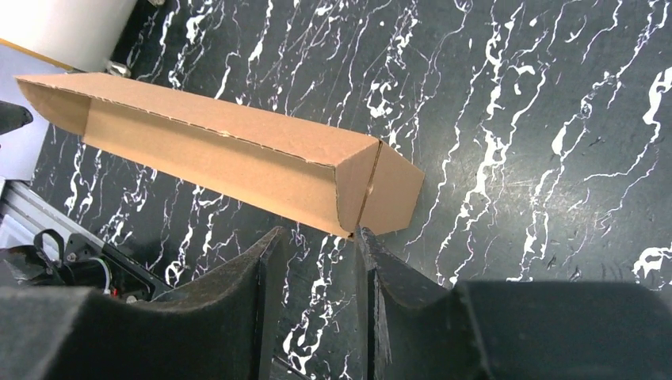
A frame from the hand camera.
how much deeper in the frame is the point at (x=563, y=165) than the point at (x=54, y=117)
(in m)
About 0.052 meters
please estimate depth for the point at (x=74, y=20)
(in m)
About 0.417 meters
Measure the straight-line distance from the point at (x=563, y=165) to the point at (x=444, y=81). (in m)
About 0.143 meters
Can you measure the point at (x=54, y=117) to the point at (x=158, y=285)? (in m)
About 0.295 meters
Give the depth of the point at (x=353, y=341) relative to the camera. (in m)
About 0.381 meters
Say the depth of the point at (x=158, y=285). (in m)
About 0.490 meters
Please tell me the depth of the point at (x=444, y=81) as seen from the camera. (in m)
About 0.365 meters
